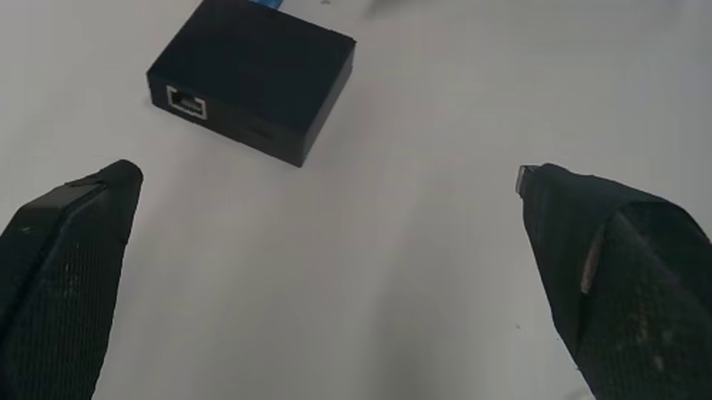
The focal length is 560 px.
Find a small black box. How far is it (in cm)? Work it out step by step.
Location: (248, 70)
Edge pixels: (222, 135), (275, 10)
Size in the image = √((275 - 222)² + (135 - 10)²) = 136 px
Physical size ≈ 4.8 cm
Depth = focal length × physical size / size in the image = 560 × 4.8 / 136 = 19.8 cm
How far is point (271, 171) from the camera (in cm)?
19.2
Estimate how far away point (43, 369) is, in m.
0.065
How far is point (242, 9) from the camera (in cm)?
19.8
